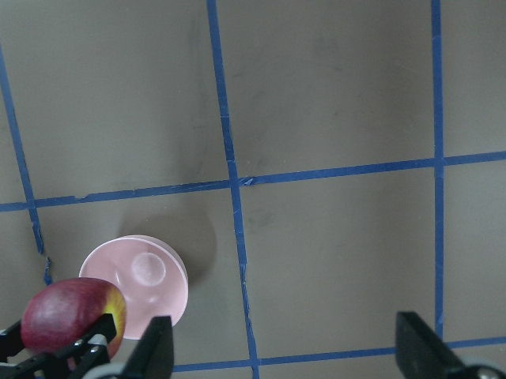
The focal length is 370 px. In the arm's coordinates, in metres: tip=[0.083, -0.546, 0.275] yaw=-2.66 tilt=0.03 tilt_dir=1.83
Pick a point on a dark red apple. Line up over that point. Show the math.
Dark red apple: at (58, 315)
Where the gripper would land: (268, 208)
Gap right in the picture ≈ -0.174 m
Gap up in the picture ≈ -0.057 m
Picture right, in the arm's axes = (cos(yaw), sin(yaw)) = (cos(-2.66), sin(-2.66)) = (-0.886, -0.463)
Picture up, in the arm's axes = (-sin(yaw), cos(yaw)) = (0.463, -0.886)
Move = gap right × picture right + gap up × picture up = -0.174 × (-0.886, -0.463) + (-0.057) × (0.463, -0.886) = (0.128, 0.131) m
New position = tip + move = (0.083, -0.546) + (0.128, 0.131) = (0.211, -0.415) m
Length of the move = √(0.128² + 0.131²) = 0.183 m
Lined up before the move (within 0.02 m)? 0.183 ≥ 0.02, so no
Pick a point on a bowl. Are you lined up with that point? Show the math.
Bowl: at (141, 264)
Where the gripper would land: (268, 208)
Gap right in the picture ≈ -0.157 m
Gap up in the picture ≈ -0.068 m
Picture right, in the arm's axes = (cos(yaw), sin(yaw)) = (cos(-2.66), sin(-2.66)) = (-0.886, -0.463)
Picture up, in the arm's axes = (-sin(yaw), cos(yaw)) = (0.463, -0.886)
Move = gap right × picture right + gap up × picture up = -0.157 × (-0.886, -0.463) + (-0.068) × (0.463, -0.886) = (0.108, 0.133) m
New position = tip + move = (0.083, -0.546) + (0.108, 0.133) = (0.191, -0.413) m
Length of the move = √(0.108² + 0.133²) = 0.171 m
Lined up (within 0.02 m)? 0.171 ≥ 0.02, so no
